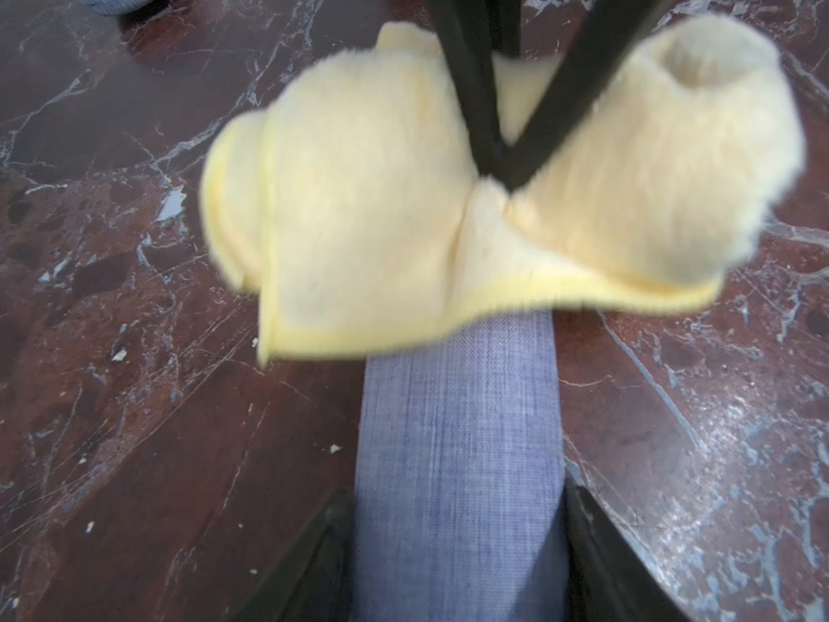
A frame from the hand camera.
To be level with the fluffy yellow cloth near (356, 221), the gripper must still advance 1.8in.
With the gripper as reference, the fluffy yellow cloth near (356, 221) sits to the left.
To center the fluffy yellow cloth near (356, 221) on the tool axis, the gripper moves 1.3in left and 2.4in up.
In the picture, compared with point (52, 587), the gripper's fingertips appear higher.
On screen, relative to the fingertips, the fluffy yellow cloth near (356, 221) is higher.
